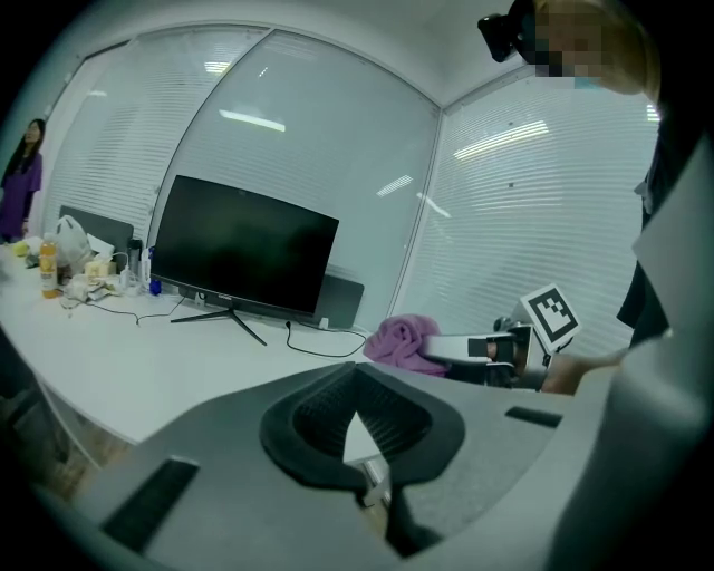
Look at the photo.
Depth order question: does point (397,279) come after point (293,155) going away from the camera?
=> yes
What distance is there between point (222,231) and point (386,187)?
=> about 0.76 m
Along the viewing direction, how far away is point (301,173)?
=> about 0.64 m
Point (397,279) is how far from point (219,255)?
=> about 0.83 m
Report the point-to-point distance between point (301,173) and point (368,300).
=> about 0.70 m
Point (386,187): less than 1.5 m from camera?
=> yes
